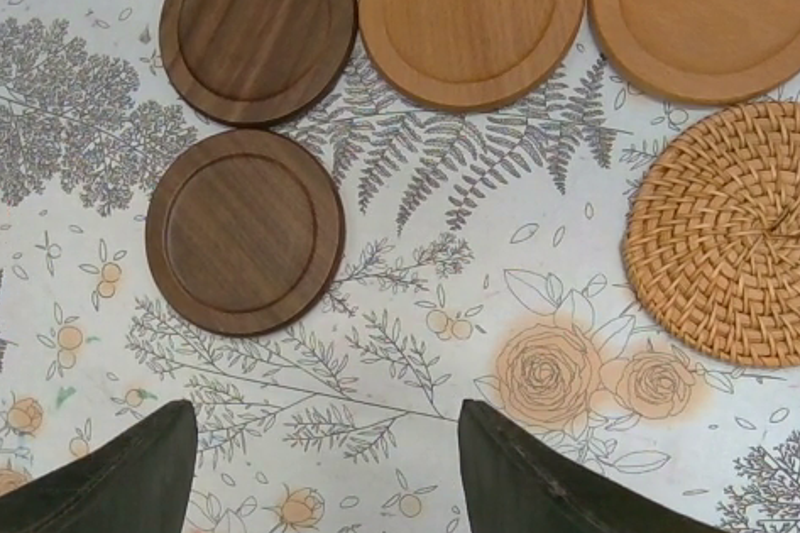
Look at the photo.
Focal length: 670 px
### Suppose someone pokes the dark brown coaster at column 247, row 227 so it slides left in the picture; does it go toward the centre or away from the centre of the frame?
Away from the centre

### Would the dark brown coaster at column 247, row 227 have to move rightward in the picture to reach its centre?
Yes

